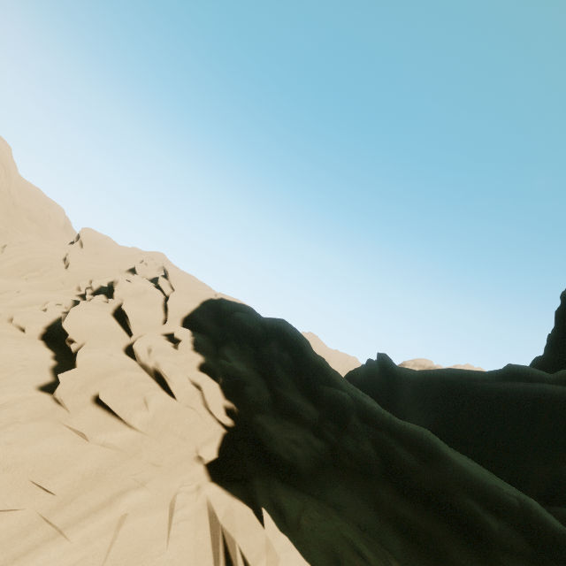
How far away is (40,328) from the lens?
25.5ft

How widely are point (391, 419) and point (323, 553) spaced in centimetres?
570

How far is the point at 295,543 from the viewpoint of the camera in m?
4.68

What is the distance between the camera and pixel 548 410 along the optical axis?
39.5ft

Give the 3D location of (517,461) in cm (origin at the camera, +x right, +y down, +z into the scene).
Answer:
(981, 744, 1182)

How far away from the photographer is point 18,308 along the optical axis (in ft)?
32.3

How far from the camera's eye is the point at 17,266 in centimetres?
1289

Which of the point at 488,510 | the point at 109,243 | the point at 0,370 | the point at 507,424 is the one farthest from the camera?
the point at 109,243

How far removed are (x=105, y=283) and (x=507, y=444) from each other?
19.4 m

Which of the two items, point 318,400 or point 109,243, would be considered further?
point 109,243

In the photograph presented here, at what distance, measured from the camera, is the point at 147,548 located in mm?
4270

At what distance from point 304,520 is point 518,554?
5.43 m

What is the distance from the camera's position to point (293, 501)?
18.4 feet

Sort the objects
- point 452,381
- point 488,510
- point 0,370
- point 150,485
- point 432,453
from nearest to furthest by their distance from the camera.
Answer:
point 150,485 → point 0,370 → point 488,510 → point 432,453 → point 452,381

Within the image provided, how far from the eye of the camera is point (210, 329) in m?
9.34

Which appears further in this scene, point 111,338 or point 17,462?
point 111,338

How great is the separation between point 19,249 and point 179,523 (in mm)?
15406

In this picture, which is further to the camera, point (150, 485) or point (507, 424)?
point (507, 424)

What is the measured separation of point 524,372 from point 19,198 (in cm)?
5809

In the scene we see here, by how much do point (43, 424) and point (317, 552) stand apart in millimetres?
5220

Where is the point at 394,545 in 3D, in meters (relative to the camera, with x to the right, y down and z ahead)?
(2.42, 5.66, 6.11)

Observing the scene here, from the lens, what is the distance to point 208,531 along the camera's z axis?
4.85m

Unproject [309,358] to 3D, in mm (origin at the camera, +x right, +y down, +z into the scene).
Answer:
(967, 2709, 10141)
